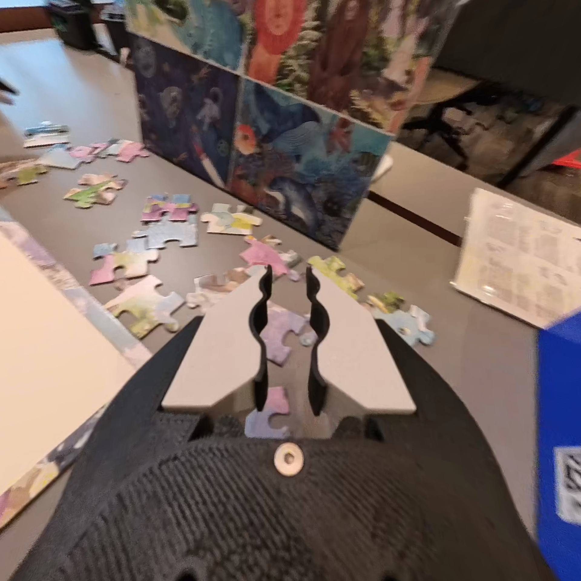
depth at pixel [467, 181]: 37.4cm
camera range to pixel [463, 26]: 16.8cm
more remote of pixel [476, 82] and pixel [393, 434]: pixel [476, 82]
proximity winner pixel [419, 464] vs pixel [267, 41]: pixel [419, 464]
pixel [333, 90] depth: 19.5cm
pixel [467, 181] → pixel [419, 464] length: 45.5cm
